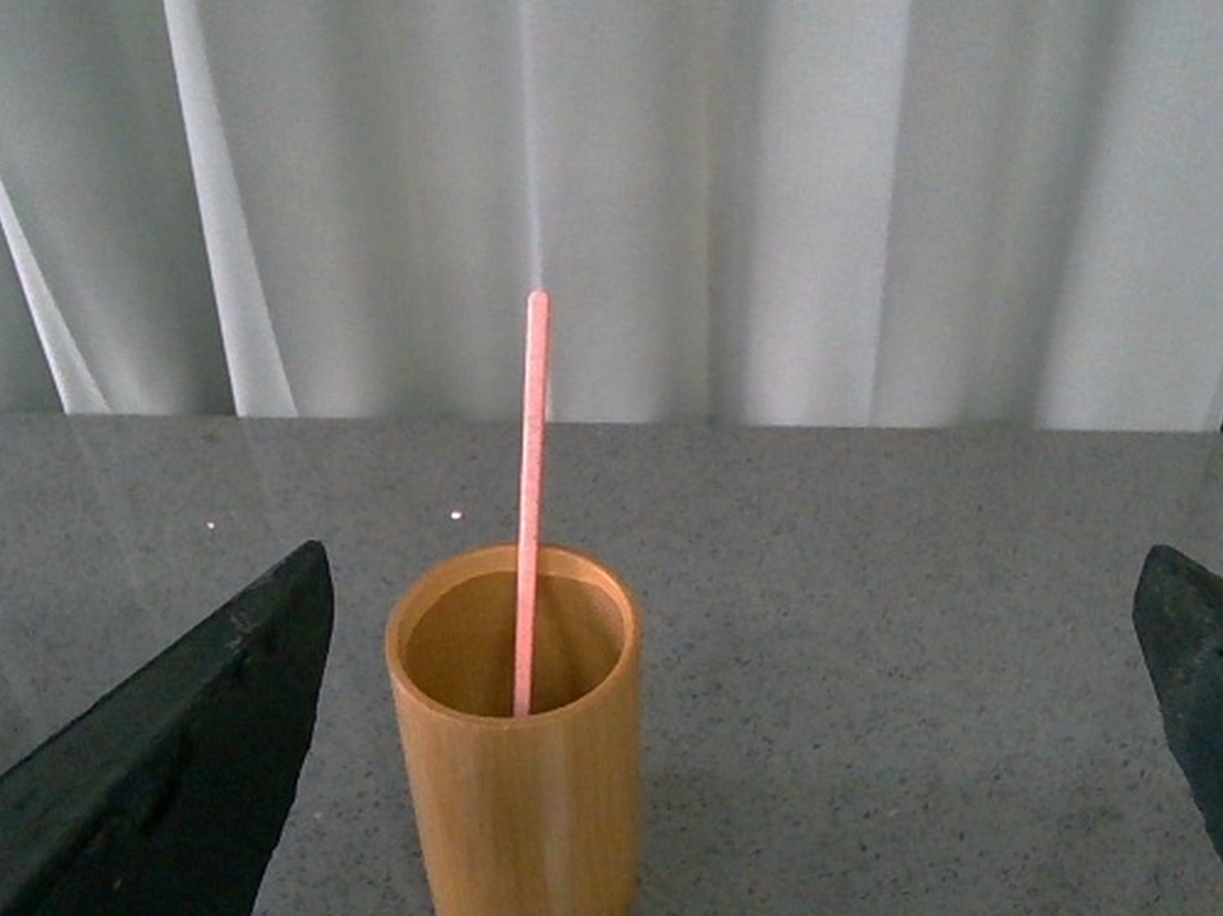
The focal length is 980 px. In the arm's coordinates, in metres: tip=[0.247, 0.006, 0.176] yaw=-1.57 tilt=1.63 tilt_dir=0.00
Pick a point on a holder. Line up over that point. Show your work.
Holder: pixel (516, 735)
Spot straight below the gripper: below the picture
Error right in the picture ≈ -0.047 m
Error up in the picture ≈ 0.122 m
Picture right, in the arm's axes = (cos(yaw), sin(yaw)) = (cos(-1.57), sin(-1.57)) = (0.001, -1.000)
Picture up, in the arm's axes = (-sin(yaw), cos(yaw)) = (1.000, 0.001)
Move = error right × picture right + error up × picture up = -0.047 × (0.001, -1.000) + 0.122 × (1.000, 0.001) = (0.122, 0.047) m
Goal = tip + move = (0.247, 0.006) + (0.122, 0.047) = (0.369, 0.053) m
Distance to move = √(0.122² + 0.047²) = 0.131 m
Lined up to begin with (within 0.02 m)? 0.131 ≥ 0.02, so no
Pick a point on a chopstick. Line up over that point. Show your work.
Chopstick: pixel (531, 489)
Spot straight below the gripper: below the picture
Error right in the picture ≈ -0.048 m
Error up in the picture ≈ 0.201 m
Picture right, in the arm's axes = (cos(yaw), sin(yaw)) = (cos(-1.57), sin(-1.57)) = (0.001, -1.000)
Picture up, in the arm's axes = (-sin(yaw), cos(yaw)) = (1.000, 0.001)
Move = error right × picture right + error up × picture up = -0.048 × (0.001, -1.000) + 0.201 × (1.000, 0.001) = (0.201, 0.048) m
Goal = tip + move = (0.247, 0.006) + (0.201, 0.048) = (0.448, 0.054) m
Distance to move = √(0.201² + 0.048²) = 0.207 m
Lined up to begin with (within 0.02 m)? 0.207 ≥ 0.02, so no
